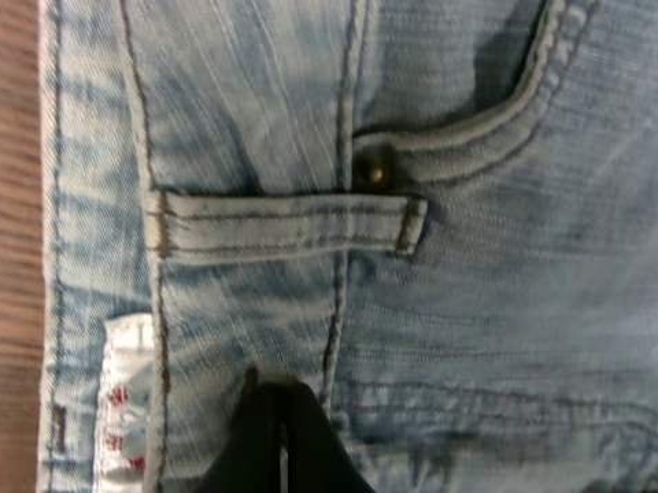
Taking depth into account, point column 58, row 108 and point column 385, row 414 are 106 millimetres apart.
Seen from the camera, of point column 58, row 108 and point column 385, row 414 the further one is point column 385, row 414.
In this photo, of point column 421, row 443 and point column 602, row 56, the one closer to the camera is point column 602, row 56.
Point column 117, row 292 and point column 184, row 219 sit about 20 millimetres from each other.
A straight line from point column 421, row 443 to point column 602, row 56 would be 108 millimetres long.
From the look of it, point column 184, row 219 is 80 millimetres from the camera.
